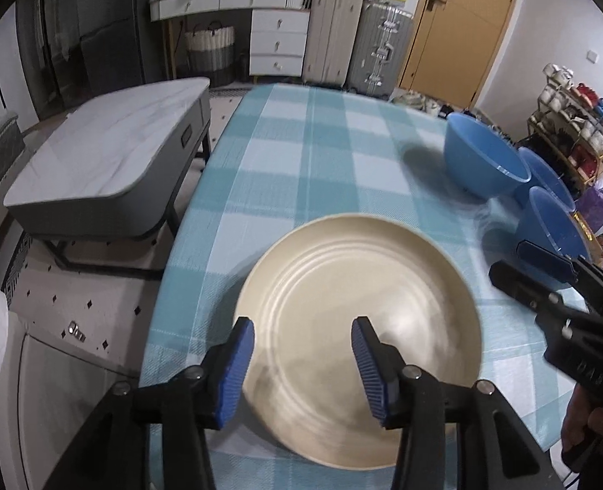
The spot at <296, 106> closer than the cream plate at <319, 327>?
no
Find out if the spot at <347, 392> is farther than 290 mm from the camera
no
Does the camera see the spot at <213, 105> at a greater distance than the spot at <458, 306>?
yes
